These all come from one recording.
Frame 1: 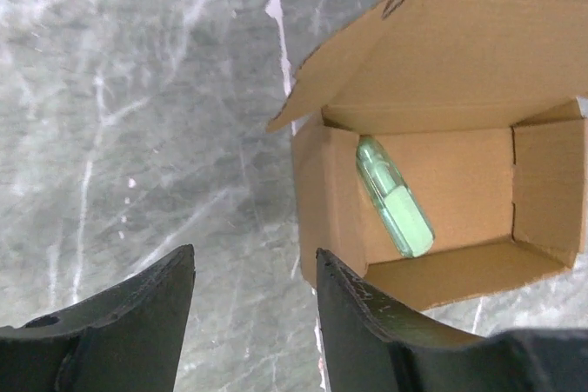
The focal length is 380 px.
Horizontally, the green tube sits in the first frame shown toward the right.
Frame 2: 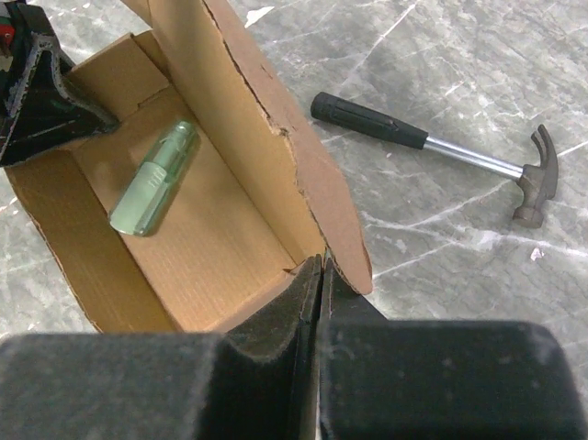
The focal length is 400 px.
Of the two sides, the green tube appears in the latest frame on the left.
